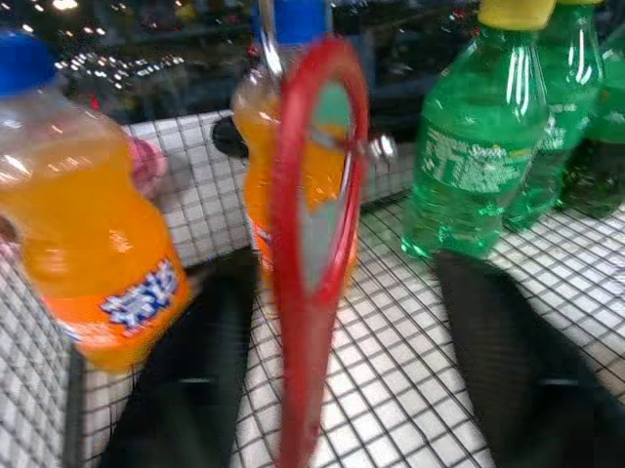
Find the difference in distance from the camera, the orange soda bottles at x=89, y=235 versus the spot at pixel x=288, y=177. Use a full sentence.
From the camera, the orange soda bottles at x=89, y=235 are more distant than the spot at pixel x=288, y=177 by 9.8 centimeters.
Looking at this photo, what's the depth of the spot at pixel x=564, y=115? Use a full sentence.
From the viewpoint of this photo, the spot at pixel x=564, y=115 is 23.4 centimeters away.
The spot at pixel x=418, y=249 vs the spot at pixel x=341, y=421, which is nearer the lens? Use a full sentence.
Between the spot at pixel x=418, y=249 and the spot at pixel x=341, y=421, the one more in the foreground is the spot at pixel x=341, y=421.
